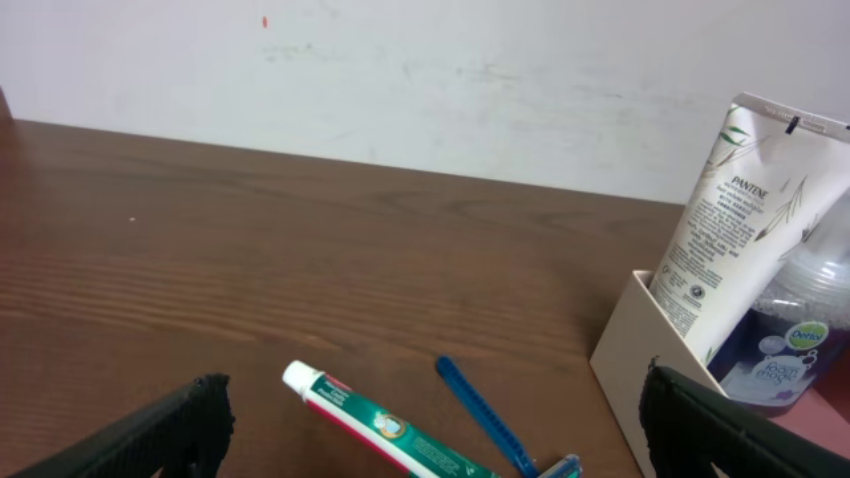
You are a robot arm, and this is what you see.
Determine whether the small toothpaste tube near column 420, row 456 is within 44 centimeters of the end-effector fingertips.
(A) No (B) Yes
(B)
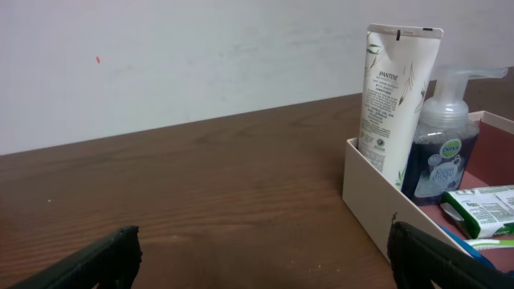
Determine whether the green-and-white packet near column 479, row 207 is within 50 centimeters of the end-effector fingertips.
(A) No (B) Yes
(B)
